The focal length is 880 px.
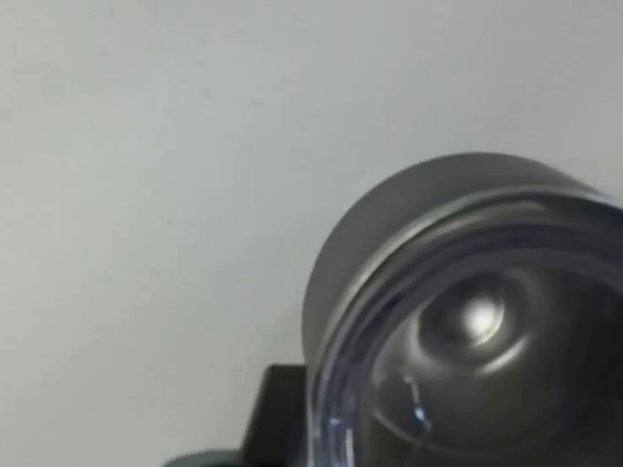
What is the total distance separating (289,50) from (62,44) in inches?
2.50

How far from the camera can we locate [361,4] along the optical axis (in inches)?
9.90

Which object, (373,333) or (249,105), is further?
(249,105)

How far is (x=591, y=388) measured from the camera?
0.186 metres

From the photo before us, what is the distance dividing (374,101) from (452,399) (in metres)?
0.094

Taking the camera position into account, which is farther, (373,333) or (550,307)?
(550,307)

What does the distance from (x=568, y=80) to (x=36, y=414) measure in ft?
0.609

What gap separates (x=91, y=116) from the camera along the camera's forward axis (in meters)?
0.259

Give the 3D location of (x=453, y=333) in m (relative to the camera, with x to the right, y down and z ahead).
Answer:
(0.034, 0.024, 0.208)

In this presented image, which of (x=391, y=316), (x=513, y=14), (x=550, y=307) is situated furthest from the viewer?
(x=513, y=14)

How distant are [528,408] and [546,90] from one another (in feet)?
0.329

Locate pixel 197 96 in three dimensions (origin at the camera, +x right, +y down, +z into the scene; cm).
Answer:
(-3.2, -3.9, 25.6)

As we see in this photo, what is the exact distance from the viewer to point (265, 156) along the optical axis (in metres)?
0.257

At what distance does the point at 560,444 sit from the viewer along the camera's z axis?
0.185m

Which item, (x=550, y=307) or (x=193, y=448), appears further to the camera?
(x=193, y=448)

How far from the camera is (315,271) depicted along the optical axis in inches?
10.13

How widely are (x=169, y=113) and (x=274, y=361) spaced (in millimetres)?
78

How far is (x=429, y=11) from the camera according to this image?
25.1cm

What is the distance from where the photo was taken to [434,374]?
0.206m

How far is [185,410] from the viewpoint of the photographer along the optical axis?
10.49 inches

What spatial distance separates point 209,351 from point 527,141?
0.112 metres

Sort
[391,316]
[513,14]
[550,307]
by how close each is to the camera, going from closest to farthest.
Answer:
1. [391,316]
2. [550,307]
3. [513,14]

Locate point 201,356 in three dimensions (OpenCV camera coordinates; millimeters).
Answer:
(-33, 37, 264)
